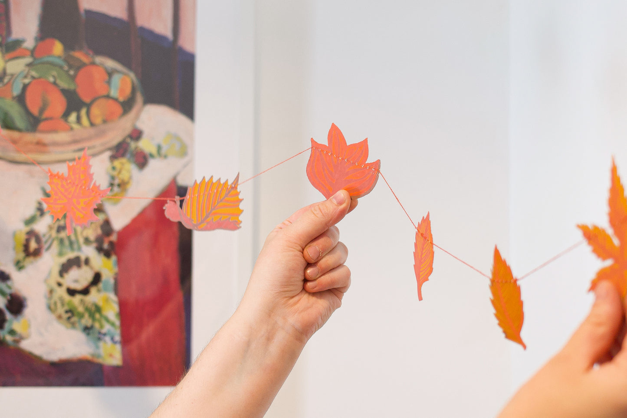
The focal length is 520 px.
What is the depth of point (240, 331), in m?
0.61
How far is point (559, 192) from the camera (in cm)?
65.0
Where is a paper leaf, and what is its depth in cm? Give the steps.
Pixel: (506, 299)
Endpoints: (494, 246), (522, 347)
Size in the image = sqrt((522 - 494)**2 + (347 - 246)**2) = 105 px
Real size ~ 9.5 cm
Depth = focal length * real size / size in the image = 520 * 9.5 / 105 = 47.0 cm
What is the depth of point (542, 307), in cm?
69.8
